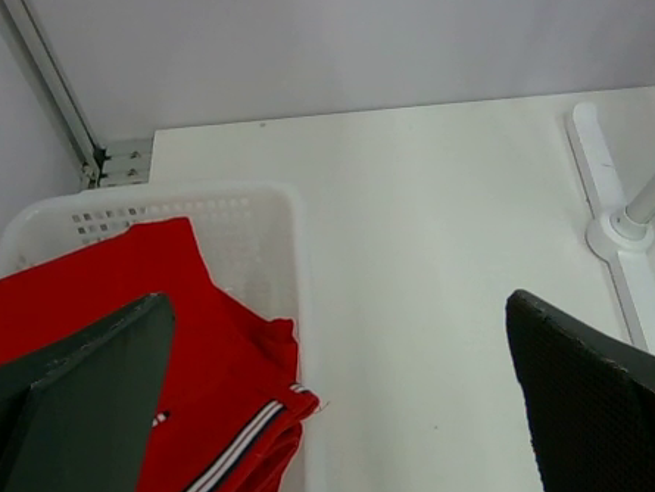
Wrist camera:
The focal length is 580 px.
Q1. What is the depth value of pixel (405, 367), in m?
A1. 0.513

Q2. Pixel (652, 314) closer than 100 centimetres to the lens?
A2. yep

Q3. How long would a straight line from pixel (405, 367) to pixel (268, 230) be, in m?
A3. 0.174

